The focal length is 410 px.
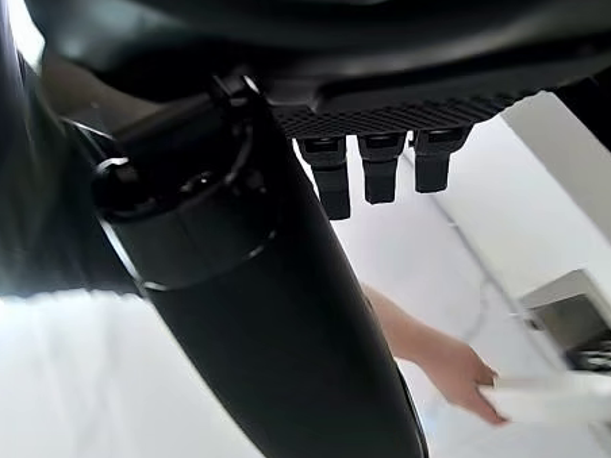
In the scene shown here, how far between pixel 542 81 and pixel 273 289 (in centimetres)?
5.3

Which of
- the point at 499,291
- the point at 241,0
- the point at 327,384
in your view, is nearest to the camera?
the point at 241,0

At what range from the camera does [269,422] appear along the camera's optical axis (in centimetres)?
7.5

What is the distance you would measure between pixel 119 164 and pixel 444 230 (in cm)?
79.0

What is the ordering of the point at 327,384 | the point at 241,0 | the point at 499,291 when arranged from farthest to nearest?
the point at 499,291, the point at 327,384, the point at 241,0

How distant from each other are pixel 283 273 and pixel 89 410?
1.00 m

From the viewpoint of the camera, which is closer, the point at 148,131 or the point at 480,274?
the point at 148,131

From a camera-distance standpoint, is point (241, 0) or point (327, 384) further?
point (327, 384)

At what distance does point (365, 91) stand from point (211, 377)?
0.178 feet

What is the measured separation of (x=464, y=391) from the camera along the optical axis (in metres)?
0.47

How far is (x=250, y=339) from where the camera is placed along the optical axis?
6.7cm

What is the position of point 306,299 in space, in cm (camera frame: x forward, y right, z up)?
(6.7, 0.0, -1.2)

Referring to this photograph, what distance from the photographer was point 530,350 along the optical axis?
27.30 inches

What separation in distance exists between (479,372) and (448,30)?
0.50m

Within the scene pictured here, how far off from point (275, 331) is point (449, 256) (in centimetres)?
76.6

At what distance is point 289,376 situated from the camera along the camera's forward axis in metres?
0.07

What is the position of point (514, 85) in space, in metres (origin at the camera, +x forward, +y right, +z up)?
(0.063, 0.033, 0.023)

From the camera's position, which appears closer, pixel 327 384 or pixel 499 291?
pixel 327 384

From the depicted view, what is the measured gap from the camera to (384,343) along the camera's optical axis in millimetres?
81

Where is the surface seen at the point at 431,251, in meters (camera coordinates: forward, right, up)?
(0.792, 0.249, -0.046)

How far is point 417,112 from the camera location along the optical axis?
0.246 ft

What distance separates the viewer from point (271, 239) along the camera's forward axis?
6.2cm

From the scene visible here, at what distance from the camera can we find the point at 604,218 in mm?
263
